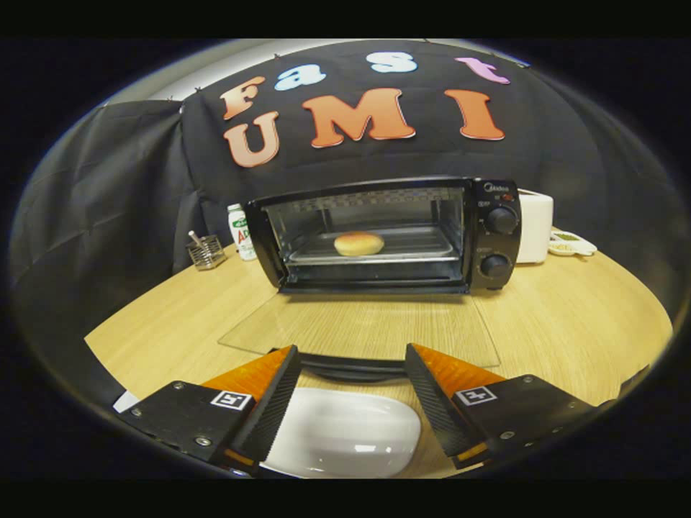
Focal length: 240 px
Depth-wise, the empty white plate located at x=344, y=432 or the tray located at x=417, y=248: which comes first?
The empty white plate
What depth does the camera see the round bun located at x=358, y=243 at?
32.9 cm
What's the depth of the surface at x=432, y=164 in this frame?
72.1 cm
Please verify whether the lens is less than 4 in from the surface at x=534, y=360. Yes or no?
No
